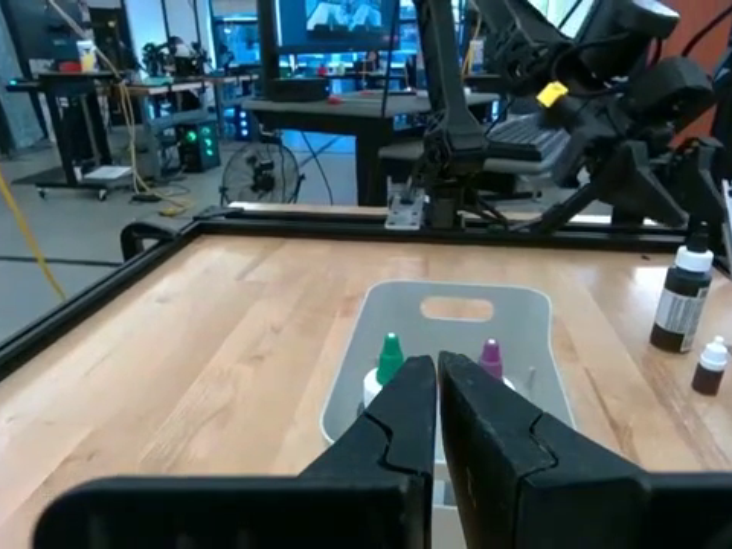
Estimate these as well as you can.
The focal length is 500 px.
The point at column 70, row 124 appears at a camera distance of 376.6 centimeters.
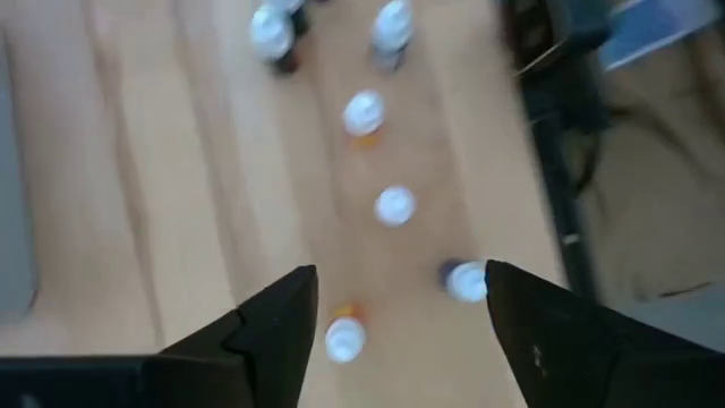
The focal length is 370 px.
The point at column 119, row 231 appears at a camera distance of 19.5 centimeters.
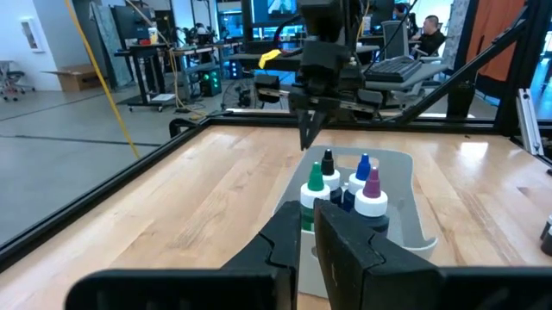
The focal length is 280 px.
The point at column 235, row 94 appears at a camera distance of 338.8 centimeters.
